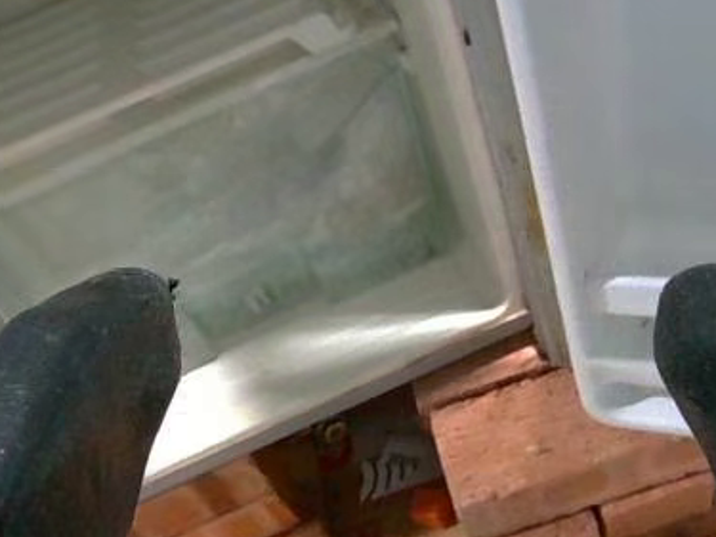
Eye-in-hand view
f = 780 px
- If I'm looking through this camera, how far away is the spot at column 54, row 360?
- about 0.071 m
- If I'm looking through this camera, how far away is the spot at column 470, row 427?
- about 0.622 m
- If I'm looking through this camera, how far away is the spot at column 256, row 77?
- about 0.535 m
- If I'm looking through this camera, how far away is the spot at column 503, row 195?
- about 0.511 m
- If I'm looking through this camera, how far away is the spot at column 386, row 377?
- about 0.630 m
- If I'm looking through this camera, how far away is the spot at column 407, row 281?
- about 0.675 m
